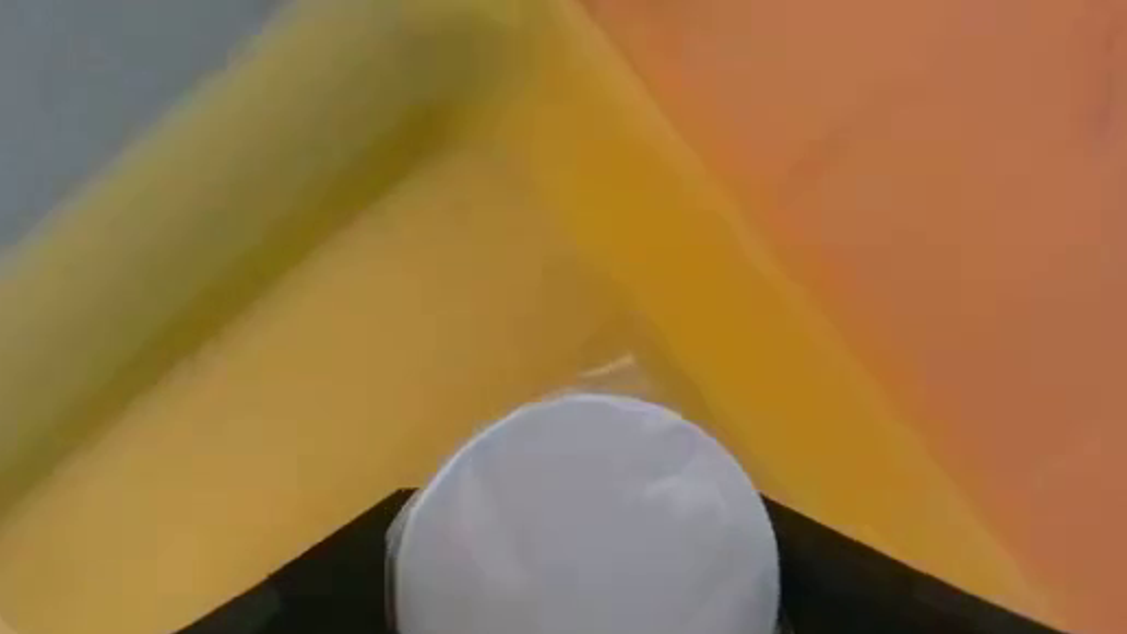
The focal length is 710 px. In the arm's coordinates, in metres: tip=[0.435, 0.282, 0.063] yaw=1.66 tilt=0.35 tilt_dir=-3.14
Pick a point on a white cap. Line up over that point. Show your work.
White cap: pixel (586, 554)
Spot straight below the gripper: (577, 523)
Offset right in the image ≈ -0.002 m
Offset up in the image ≈ 0.001 m
Image right, in the arm's axes = (cos(yaw), sin(yaw)) = (cos(1.66), sin(1.66)) = (-0.089, 0.996)
Image up, in the arm's axes = (-sin(yaw), cos(yaw)) = (-0.996, -0.089)
Move = offset right × image right + offset up × image up = -0.002 × (-0.089, 0.996) + 0.001 × (-0.996, -0.089) = (-0.001, -0.002) m
Target = tip + move = (0.435, 0.282) + (-0.001, -0.002) = (0.434, 0.280) m
Length of the move = √((-0.001)² + (-0.002)²) = 0.002 m
Already lined up (within 0.02 m)? 0.002 < 0.02, so yes
